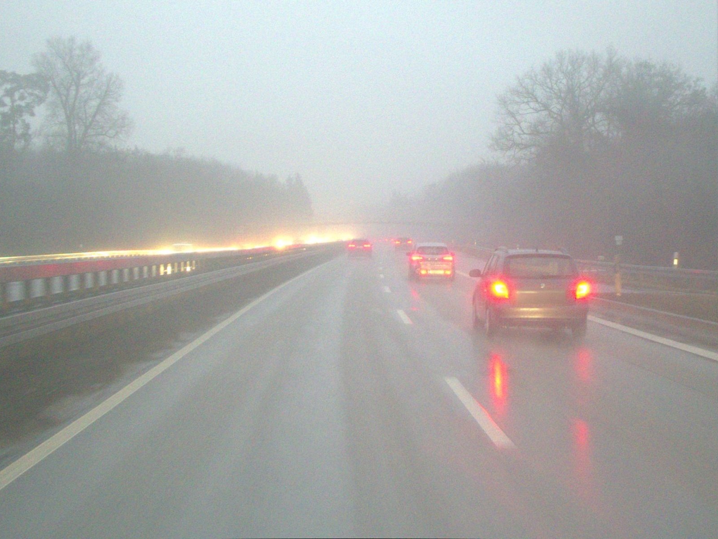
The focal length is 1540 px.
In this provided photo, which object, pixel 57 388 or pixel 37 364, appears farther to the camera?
pixel 37 364

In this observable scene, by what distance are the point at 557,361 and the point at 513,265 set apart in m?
1.59

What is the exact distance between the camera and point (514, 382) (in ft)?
76.8

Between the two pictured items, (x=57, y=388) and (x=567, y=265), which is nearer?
(x=57, y=388)

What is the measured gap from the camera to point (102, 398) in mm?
15358

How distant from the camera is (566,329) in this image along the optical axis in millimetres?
23344

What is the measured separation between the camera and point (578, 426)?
23299 mm

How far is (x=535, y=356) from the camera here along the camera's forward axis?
918 inches

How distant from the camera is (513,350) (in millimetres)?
23444

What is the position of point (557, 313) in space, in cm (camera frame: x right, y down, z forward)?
(300, 66, 2335)

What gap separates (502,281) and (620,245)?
190 centimetres

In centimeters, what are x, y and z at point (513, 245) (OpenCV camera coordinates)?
(235, -37, 2348)

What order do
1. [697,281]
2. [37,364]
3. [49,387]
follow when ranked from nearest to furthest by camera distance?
1. [49,387]
2. [37,364]
3. [697,281]

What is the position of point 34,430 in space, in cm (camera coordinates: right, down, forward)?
(-258, 127, 1220)

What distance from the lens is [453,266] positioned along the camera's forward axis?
185 ft

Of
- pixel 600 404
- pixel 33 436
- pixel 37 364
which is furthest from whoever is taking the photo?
pixel 600 404

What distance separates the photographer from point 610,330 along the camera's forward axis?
76.7 ft

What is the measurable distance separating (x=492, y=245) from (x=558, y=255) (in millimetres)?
1011

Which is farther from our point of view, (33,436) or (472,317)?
(472,317)

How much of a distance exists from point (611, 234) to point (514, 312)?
189 centimetres

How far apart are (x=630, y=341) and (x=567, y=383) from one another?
1132mm

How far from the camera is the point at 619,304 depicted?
76.6ft

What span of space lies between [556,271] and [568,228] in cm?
67
